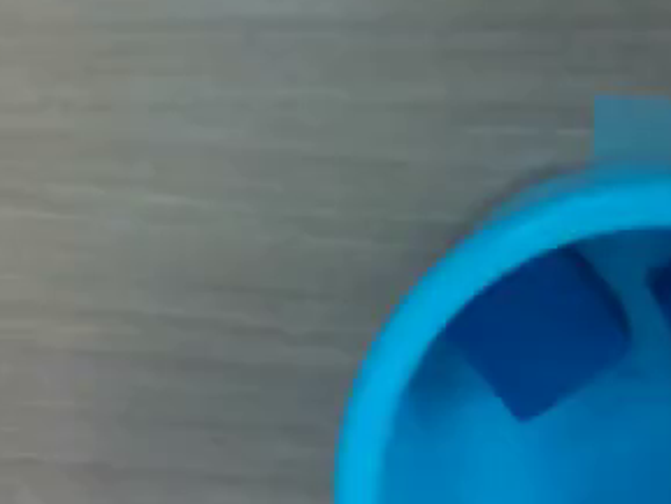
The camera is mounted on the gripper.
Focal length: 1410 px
Estimate, in the real 3D scene, the distance from the spot at pixel (x=217, y=98) to the spot at pixel (x=221, y=372). Tell me briefly.
=> My estimate is 2.3 inches.
Let me know the depth of the spot at pixel (x=268, y=142). Tell me briefly.
=> The camera is 11.1 inches from the spot at pixel (x=268, y=142).
Need the farther of the spot at pixel (x=221, y=372) and the spot at pixel (x=600, y=177) from the camera. Tell me briefly.
=> I'd go with the spot at pixel (x=221, y=372).
Estimate how far from the lens the spot at pixel (x=217, y=98) is. Tell me briefly.
=> That's 11.1 inches.
Compute the norm of the vector from the spot at pixel (x=625, y=342) to the spot at pixel (x=565, y=296). Tell me briefly.
=> Somewhere around 0.5 inches.
Estimate the distance from the camera to the spot at pixel (x=625, y=342). Tell me briefly.
=> It's 10.1 inches away.
